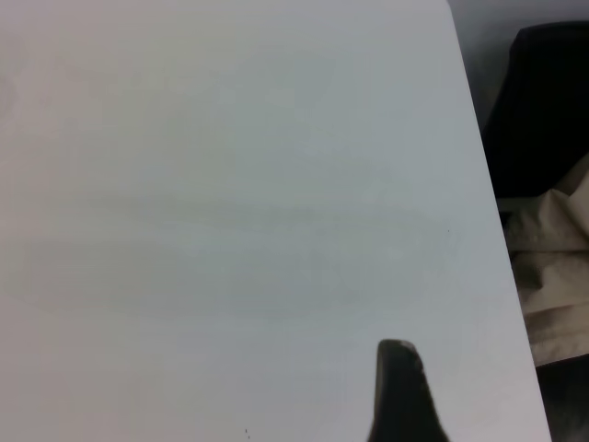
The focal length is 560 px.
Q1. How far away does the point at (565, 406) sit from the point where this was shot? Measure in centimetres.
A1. Approximately 79.1 centimetres.

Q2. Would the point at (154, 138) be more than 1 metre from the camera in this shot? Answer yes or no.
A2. No.

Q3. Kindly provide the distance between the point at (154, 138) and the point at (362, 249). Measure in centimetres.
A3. Approximately 22.2 centimetres.

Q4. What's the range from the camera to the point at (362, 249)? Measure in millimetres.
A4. Approximately 499 millimetres.

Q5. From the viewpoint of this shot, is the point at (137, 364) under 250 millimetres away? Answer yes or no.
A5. No.

